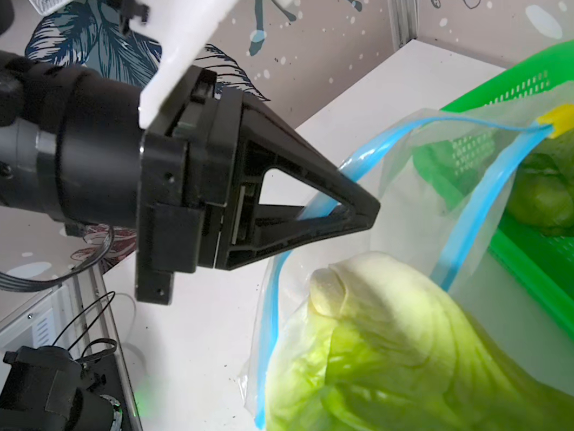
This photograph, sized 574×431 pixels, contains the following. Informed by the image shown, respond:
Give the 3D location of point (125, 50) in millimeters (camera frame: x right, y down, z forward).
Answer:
(-235, -222, 565)

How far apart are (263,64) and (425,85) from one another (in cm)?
28.5

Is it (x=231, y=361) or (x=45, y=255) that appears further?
(x=45, y=255)

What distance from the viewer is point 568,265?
0.36 m

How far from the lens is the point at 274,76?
2.297 feet

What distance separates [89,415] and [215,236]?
0.36m

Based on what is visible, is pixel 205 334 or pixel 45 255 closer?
pixel 205 334

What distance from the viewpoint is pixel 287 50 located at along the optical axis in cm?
68.8

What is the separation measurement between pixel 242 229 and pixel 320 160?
4.7 cm

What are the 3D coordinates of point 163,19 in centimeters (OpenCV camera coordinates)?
(-4.4, -6.5, 14.0)

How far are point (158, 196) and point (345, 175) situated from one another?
0.09 meters

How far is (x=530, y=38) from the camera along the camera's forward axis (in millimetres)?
578

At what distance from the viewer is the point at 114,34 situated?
0.55 m

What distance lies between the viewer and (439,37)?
28.77 inches

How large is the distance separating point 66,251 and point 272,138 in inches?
25.18

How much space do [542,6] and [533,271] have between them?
45.2 cm

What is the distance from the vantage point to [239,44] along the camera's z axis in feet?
2.10

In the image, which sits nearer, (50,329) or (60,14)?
(60,14)

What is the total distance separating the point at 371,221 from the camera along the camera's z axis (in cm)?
18.5

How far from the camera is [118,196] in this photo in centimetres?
14.9

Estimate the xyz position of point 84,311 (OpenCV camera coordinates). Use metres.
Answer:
(-0.325, 0.146, 0.591)

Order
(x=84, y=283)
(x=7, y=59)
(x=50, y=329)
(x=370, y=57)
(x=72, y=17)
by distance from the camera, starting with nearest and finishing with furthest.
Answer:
(x=7, y=59) < (x=72, y=17) < (x=50, y=329) < (x=84, y=283) < (x=370, y=57)

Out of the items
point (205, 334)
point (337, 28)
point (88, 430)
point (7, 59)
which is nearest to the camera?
point (7, 59)
